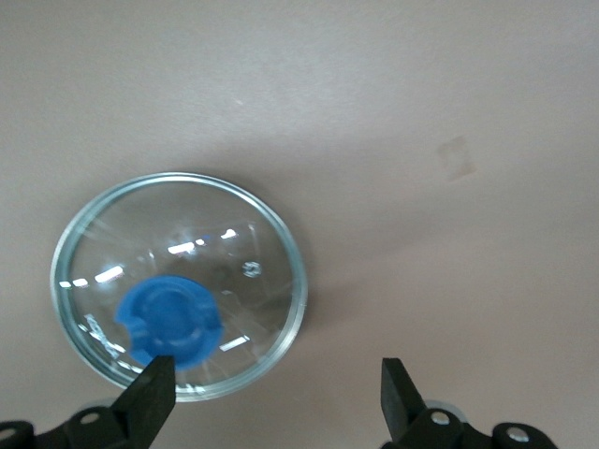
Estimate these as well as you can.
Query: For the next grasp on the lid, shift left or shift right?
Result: left
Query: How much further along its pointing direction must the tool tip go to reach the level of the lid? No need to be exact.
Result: around 9 centimeters
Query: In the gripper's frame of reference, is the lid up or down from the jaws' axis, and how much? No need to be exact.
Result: up 3 centimeters
